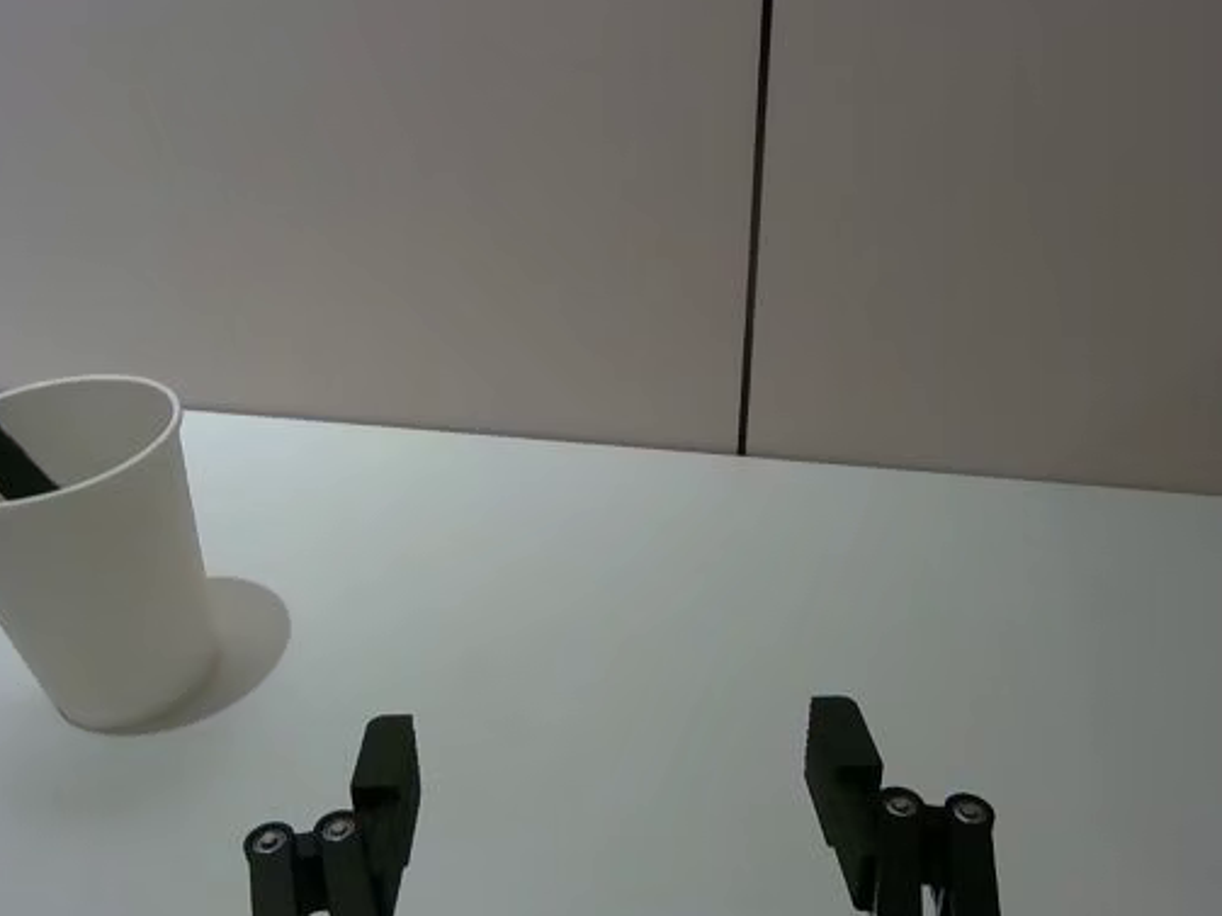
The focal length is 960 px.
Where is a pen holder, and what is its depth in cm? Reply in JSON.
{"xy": [86, 569], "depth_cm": 31.5}
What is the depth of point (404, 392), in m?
0.54
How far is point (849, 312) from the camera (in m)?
0.46
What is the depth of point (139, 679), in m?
0.35
